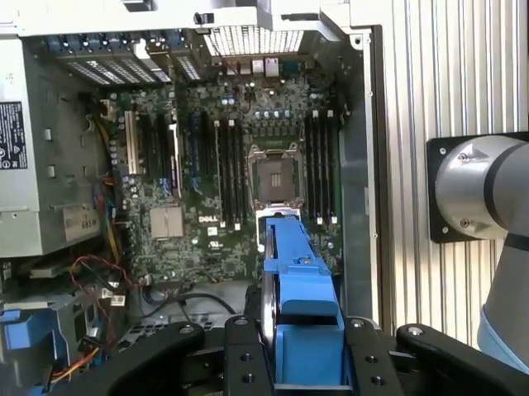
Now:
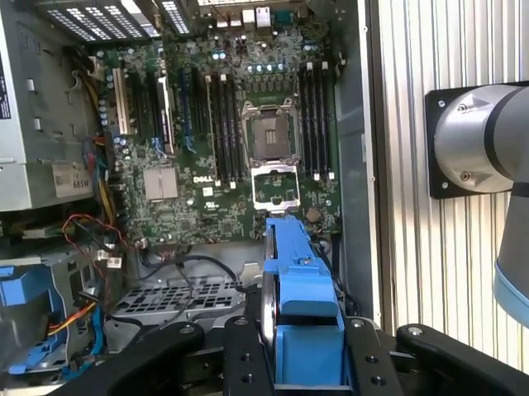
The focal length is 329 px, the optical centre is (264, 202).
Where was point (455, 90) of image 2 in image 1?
[455, 138]
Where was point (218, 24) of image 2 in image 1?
[228, 71]
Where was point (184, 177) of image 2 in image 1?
[190, 217]
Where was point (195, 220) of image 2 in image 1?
[199, 259]
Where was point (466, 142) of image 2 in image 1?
[466, 190]
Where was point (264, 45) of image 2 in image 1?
[271, 92]
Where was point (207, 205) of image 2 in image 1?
[211, 244]
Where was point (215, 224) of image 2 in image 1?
[218, 263]
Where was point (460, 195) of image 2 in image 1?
[460, 240]
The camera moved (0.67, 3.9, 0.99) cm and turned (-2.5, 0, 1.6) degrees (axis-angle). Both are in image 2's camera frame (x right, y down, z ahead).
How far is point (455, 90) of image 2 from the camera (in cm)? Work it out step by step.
In image 1: (455, 138)
Lens distortion: small
Without the rotation = (455, 138) rotated by (2.5, 0, -1.6) degrees = (455, 118)
Parallax in y = 118 - 90 = 28 px
Pixels from centre = 118 - 202 = -84 px
Depth = (focal length * move down - pixels from centre * move ahead) / parallax = (329 * 3.9 - (-84) * 0.99) / 28 = (1283.1 - (-83.16)) / 28 = 1366.26 / 28 = 48.8 cm
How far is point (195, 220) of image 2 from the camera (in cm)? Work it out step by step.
In image 1: (199, 259)
Lens distortion: small
Without the rotation = (199, 259) rotated by (2.5, 0, -1.6) degrees = (201, 246)
Parallax in y = 246 - 220 = 26 px
Pixels from centre = 246 - 202 = 44 px
Depth = (focal length * move down - pixels from centre * move ahead) / parallax = (329 * 3.9 - 44 * 0.99) / 26 = (1283.1 - 43.56) / 26 = 1239.54 / 26 = 47.7 cm
